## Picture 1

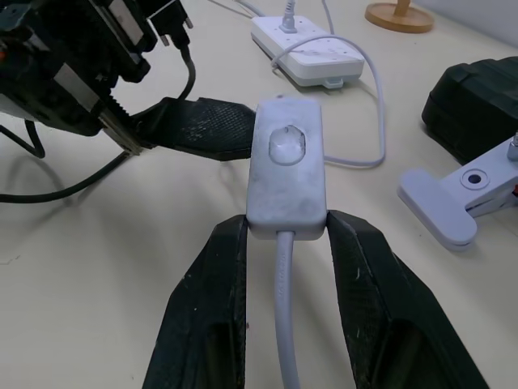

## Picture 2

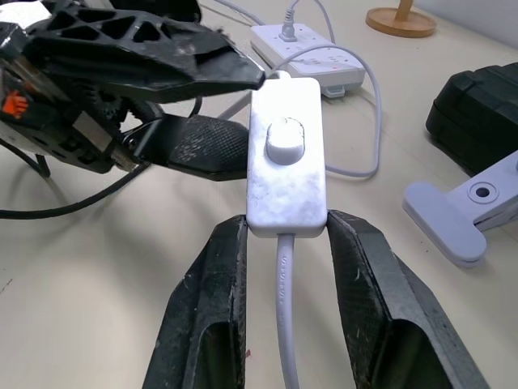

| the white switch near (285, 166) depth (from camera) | 104 mm |
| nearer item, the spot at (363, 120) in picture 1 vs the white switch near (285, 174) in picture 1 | The white switch near (285, 174) in picture 1 |
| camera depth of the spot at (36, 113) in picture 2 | 119 mm |
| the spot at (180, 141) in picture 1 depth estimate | 143 mm |
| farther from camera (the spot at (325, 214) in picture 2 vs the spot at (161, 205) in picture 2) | The spot at (161, 205) in picture 2 |
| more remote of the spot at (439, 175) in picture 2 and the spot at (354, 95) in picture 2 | The spot at (354, 95) in picture 2 |
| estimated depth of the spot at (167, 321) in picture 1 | 61 mm |
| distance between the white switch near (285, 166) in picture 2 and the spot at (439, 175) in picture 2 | 227 mm |
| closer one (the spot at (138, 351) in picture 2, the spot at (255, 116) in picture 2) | The spot at (255, 116) in picture 2 |
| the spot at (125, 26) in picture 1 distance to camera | 125 mm |
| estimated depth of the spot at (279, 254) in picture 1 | 95 mm |
